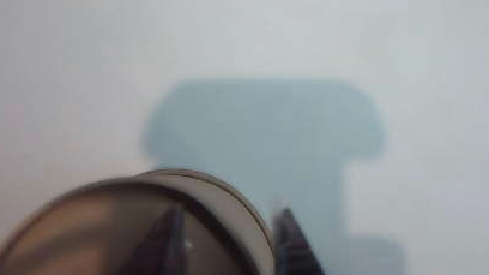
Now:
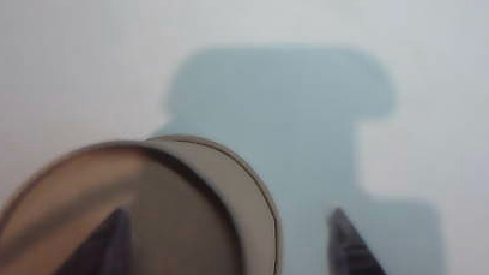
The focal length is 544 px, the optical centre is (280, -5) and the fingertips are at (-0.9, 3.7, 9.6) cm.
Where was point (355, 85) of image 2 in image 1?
[351, 125]
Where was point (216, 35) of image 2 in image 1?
[218, 62]
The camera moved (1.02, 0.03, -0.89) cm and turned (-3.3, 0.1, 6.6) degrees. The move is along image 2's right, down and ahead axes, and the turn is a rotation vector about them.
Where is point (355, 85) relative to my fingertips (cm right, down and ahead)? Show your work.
Match in image 1: (351, 125)
Lens distortion: small
Corrected for the turn = (351, 125) rotated by (3.3, -0.1, -6.6) degrees = (362, 84)
Parallax in x = 362 − 355 = 7 px, too small to triangulate
Depth ≈ 21.7 cm
Right of the camera = (x − centre x) × depth ÷ focal length = (355 − 280) × 21.7 ÷ 544 = 3.0 cm
Down from the camera = (y − centre y) × depth ÷ focal length = (85 − (-5)) × 21.7 ÷ 544 = 3.6 cm
From the fingertips = (right, down, depth) − fingertips = (3.0, 3.6, 21.7) − (-0.9, 3.7, 9.6) = (3.9, -0.1, 12.1) cm
Would closing now pinch that exact spot? no
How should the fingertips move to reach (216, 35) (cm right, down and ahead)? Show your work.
Match in image 1: (218, 62)
Lens distortion: small
Corrected for the turn = (218, 62) rotated by (3.3, -0.1, -6.6) degrees = (224, 37)
Parallax in x = 224 − 216 = 8 px, too small to triangulate
Depth ≈ 22.1 cm
Right of the camera = (x − centre x) × depth ÷ focal length = (216 − 280) × 22.1 ÷ 544 = -2.6 cm
Down from the camera = (y − centre y) × depth ÷ focal length = (35 − (-5)) × 22.1 ÷ 544 = 1.6 cm
From the fingertips = (right, down, depth) − fingertips = (-2.6, 1.6, 22.1) − (-0.9, 3.7, 9.6) = (-1.7, -2.1, 12.5) cm
Would closing now pinch that exact spot? no
